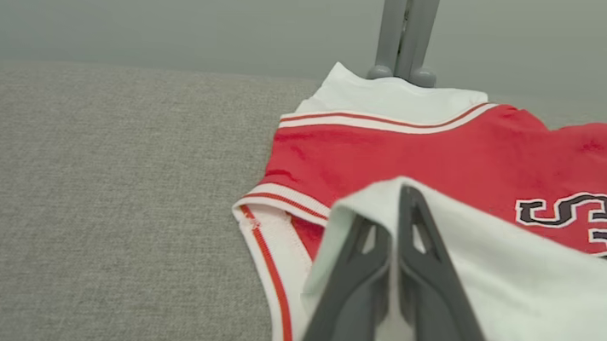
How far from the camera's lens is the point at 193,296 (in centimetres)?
18.1

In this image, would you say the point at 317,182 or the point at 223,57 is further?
the point at 223,57

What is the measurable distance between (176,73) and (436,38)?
1.326ft

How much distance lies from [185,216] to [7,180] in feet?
0.31

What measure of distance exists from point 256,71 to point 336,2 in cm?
15.1

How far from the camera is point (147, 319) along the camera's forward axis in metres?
0.17

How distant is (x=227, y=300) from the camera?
0.589 ft

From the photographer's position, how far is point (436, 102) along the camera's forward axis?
0.31 m

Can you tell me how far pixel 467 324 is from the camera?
63mm

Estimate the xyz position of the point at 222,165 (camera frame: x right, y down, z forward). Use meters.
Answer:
(-0.043, -0.003, 0.242)

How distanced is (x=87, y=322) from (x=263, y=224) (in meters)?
0.08

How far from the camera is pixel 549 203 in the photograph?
22.1cm

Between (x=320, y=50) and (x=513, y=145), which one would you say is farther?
(x=320, y=50)

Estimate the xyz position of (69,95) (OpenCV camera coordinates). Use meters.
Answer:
(-0.151, -0.049, 0.299)

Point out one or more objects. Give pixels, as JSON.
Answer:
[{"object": "white sleeve", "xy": [558, 302]}]

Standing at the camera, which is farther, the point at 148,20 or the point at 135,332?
the point at 148,20

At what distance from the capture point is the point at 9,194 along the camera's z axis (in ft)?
0.73

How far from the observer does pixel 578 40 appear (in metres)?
0.59
